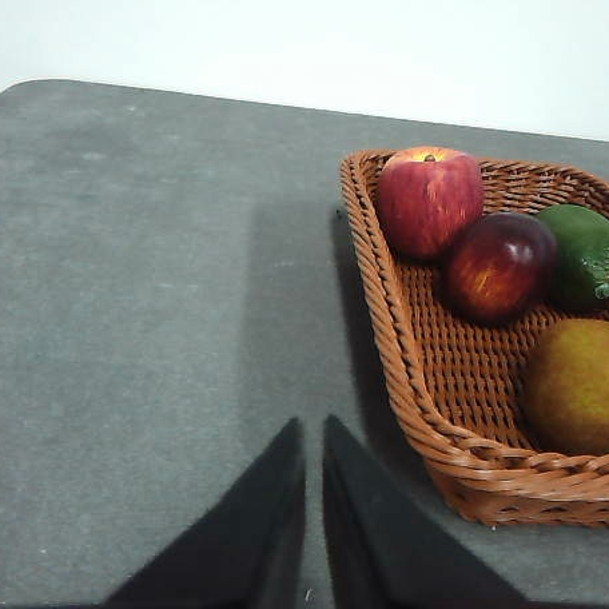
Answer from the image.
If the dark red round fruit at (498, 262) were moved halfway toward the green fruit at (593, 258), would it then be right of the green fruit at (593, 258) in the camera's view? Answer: no
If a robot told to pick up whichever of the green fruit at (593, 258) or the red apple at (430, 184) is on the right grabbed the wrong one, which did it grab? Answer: the red apple
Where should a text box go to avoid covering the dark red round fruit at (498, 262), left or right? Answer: left
